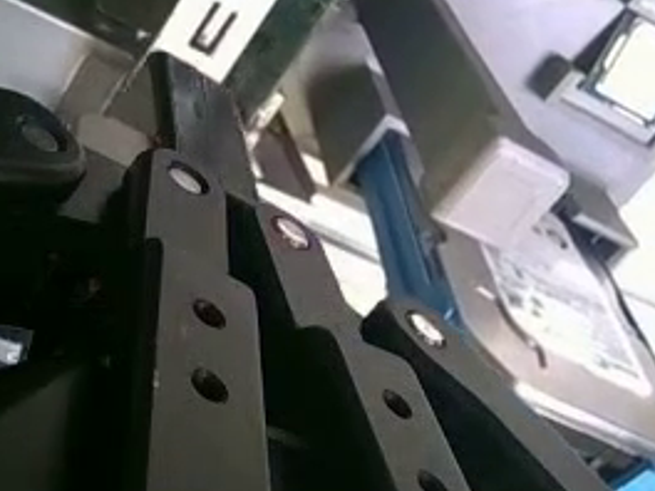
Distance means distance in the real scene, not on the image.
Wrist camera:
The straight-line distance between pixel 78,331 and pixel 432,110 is 21.0cm.
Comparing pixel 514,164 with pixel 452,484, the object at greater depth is pixel 514,164.
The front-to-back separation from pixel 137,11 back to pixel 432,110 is 7.3cm.
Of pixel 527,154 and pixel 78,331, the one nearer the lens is pixel 78,331.
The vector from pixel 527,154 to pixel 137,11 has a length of 10.6cm.
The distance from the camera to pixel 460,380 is 11.4cm.
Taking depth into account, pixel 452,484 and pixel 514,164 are 18.1cm apart.
